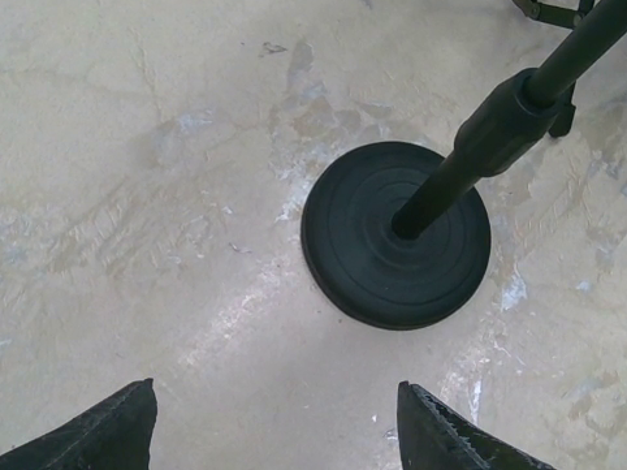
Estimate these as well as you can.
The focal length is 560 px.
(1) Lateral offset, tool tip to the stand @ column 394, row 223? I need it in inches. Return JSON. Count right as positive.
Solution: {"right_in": 2.2}
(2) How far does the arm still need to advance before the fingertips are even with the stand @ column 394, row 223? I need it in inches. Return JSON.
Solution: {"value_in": 6.0}
